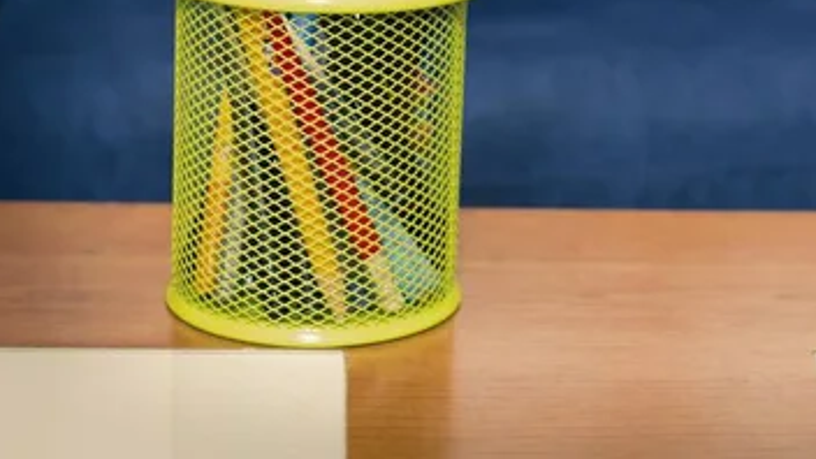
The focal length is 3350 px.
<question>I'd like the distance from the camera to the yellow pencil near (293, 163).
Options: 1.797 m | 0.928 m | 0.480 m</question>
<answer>0.928 m</answer>
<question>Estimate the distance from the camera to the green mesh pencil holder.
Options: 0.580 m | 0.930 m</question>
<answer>0.930 m</answer>
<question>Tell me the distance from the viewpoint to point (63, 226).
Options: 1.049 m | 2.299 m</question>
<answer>1.049 m</answer>
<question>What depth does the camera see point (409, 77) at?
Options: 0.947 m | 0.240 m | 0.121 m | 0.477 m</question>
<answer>0.947 m</answer>
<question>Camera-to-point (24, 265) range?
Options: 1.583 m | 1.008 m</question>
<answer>1.008 m</answer>
